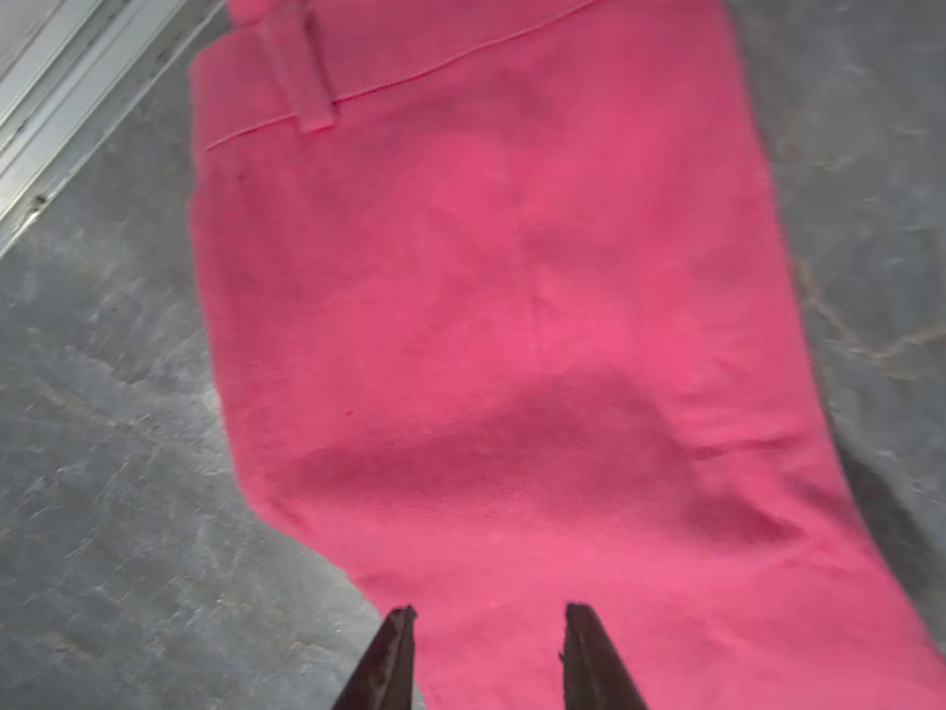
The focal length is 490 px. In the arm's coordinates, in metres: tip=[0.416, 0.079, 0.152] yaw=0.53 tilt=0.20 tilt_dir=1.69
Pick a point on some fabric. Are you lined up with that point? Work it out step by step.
Fabric: pixel (516, 385)
Spot straight below the gripper: (466, 413)
Error right in the picture ≈ 0.021 m
Error up in the picture ≈ 0.010 m
Picture right, in the arm's axes = (cos(yaw), sin(yaw)) = (cos(0.53), sin(0.53)) = (0.863, 0.506)
Picture up, in the arm's axes = (-sin(yaw), cos(yaw)) = (-0.506, 0.863)
Move = error right · picture right + error up · picture up = 0.021 · (0.863, 0.506) + 0.010 · (-0.506, 0.863) = (0.013, 0.019) m
New position = tip + move = (0.416, 0.079) + (0.013, 0.019) = (0.429, 0.098) m
Distance to move = √(0.013² + 0.019²) = 0.023 m
Lined up (within 0.02 m)? 0.023 ≥ 0.02, so no
